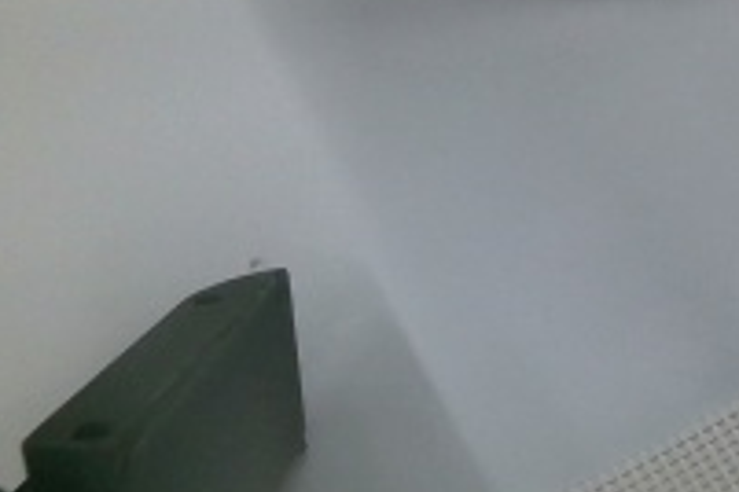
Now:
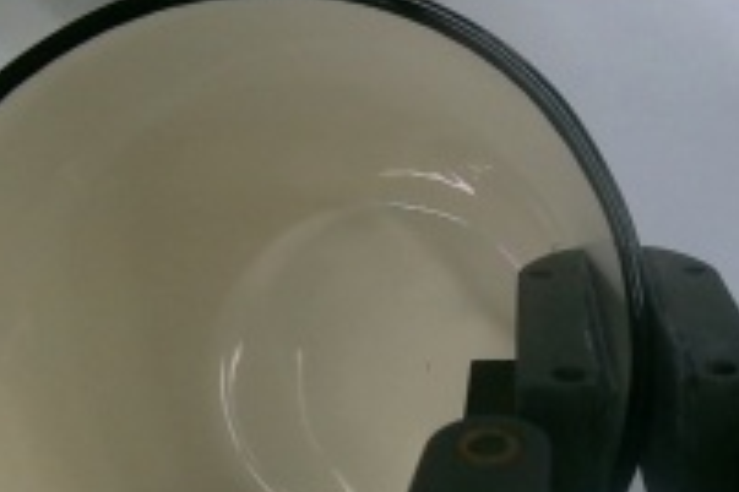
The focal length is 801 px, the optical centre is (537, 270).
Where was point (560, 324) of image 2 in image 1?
on the gripper
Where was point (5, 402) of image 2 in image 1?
out of view
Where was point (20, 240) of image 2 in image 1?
out of view
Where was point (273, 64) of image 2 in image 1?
out of view
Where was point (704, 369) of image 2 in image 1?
on the gripper
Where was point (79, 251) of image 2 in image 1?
out of view
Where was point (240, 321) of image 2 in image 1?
out of view
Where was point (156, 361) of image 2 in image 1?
out of view
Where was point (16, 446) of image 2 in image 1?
out of view
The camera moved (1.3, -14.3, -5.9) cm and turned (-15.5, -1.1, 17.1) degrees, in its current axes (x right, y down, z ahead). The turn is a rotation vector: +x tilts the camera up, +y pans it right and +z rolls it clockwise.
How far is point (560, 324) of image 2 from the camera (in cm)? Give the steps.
Match in image 1: it moves with the camera, so can't triangulate
Depth by eye ≈ 8.7 cm
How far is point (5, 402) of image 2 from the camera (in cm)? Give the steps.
Match in image 1: out of view, so can't triangulate
Depth by eye ≈ 8.6 cm
